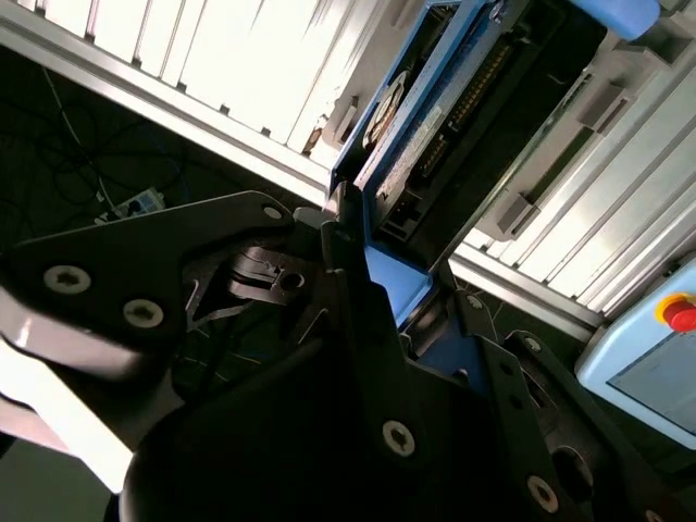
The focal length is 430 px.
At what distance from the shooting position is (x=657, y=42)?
1.008 ft

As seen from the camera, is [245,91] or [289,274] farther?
[245,91]

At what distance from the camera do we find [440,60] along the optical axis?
136 millimetres

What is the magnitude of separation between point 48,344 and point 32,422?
26mm

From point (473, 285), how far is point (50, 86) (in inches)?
50.47

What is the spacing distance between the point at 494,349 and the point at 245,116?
335 mm

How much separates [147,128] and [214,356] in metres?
0.762

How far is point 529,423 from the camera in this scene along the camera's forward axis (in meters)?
0.085

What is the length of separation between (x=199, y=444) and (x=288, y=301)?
5.6cm

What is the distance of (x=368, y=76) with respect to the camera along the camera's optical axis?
35.0 centimetres

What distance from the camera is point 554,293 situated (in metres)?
0.456

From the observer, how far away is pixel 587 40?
10.9 centimetres

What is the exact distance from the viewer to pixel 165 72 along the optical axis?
36.0cm

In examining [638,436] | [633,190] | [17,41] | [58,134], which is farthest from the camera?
[638,436]

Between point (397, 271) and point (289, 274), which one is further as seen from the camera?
point (397, 271)

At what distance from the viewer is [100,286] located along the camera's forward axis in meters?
0.069

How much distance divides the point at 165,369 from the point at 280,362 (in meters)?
0.019

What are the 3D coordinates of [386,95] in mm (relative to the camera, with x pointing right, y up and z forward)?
(19, 79, 207)

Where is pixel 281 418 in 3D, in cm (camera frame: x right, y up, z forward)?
(-1.0, -2.5, 6.8)

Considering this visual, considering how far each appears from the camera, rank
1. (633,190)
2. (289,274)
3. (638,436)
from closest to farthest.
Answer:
(289,274) < (633,190) < (638,436)

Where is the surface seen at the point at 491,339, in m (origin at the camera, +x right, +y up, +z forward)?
(0.038, -0.022, 0.114)

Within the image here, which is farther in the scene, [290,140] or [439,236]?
[290,140]

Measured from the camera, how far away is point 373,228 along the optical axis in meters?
0.140
